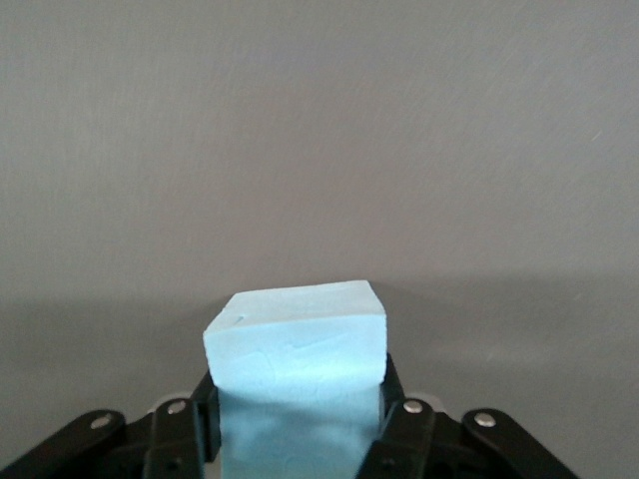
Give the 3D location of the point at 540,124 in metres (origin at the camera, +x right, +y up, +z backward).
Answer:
(0.107, 0.057, -0.187)

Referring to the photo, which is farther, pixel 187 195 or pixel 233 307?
pixel 187 195

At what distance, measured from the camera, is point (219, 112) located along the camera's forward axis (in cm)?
18.0

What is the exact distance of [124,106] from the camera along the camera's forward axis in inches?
6.99

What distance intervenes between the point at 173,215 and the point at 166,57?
0.238 feet

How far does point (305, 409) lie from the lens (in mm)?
136

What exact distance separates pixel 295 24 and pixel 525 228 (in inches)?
5.83

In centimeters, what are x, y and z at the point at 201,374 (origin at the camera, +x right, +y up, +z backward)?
(-6.0, -6.6, -19.0)

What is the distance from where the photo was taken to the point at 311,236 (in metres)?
0.19

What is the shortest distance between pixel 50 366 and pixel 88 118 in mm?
121

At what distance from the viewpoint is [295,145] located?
0.18m

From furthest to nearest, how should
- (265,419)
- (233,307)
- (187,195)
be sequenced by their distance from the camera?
(187,195) → (233,307) → (265,419)

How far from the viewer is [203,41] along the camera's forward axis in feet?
0.58

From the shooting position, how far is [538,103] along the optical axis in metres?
0.19

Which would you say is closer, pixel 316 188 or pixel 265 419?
pixel 265 419

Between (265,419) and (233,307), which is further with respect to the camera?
(233,307)

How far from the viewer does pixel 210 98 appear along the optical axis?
17.9 centimetres

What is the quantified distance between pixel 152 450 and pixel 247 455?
0.178 ft

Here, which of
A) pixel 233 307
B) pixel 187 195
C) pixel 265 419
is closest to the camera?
pixel 265 419

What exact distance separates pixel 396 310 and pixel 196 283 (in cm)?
9.9

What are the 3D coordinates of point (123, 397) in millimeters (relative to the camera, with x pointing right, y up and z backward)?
(-99, -78, -190)

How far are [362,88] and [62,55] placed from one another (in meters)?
0.14

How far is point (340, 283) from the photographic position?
0.613ft
